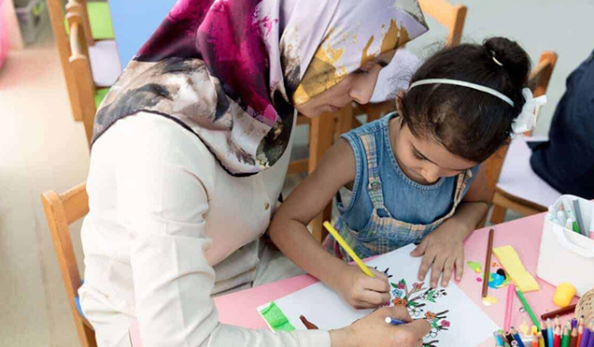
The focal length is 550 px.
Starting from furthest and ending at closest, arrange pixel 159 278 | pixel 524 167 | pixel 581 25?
1. pixel 581 25
2. pixel 524 167
3. pixel 159 278

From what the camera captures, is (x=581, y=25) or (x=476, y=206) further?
(x=581, y=25)

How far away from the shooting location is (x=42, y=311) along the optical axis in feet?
6.19

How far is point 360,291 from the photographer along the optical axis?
0.93 m

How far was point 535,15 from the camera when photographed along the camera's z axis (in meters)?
3.82

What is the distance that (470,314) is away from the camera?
935mm

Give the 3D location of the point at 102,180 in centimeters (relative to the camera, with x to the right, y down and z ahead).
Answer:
(-32, 1, 89)

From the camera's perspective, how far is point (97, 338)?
109 cm

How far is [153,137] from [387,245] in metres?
0.66

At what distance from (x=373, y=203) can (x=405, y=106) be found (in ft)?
0.84

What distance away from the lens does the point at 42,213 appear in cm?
231

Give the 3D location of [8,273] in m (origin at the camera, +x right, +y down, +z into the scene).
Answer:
(-1.07, 0.37, 2.04)

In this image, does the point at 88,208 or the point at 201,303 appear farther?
the point at 88,208

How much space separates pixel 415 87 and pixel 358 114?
1.37m

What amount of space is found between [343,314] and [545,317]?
34 centimetres

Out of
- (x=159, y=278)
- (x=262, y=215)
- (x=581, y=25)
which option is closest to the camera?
(x=159, y=278)

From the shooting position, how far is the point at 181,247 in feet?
2.55

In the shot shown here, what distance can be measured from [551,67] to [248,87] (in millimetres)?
1075

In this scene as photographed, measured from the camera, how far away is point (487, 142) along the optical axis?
3.36ft

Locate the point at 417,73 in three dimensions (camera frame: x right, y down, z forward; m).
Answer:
(0.24, -0.20, 1.09)

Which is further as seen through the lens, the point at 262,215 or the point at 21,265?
the point at 21,265

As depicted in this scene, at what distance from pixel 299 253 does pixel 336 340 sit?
0.93 ft

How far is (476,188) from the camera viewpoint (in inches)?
50.8
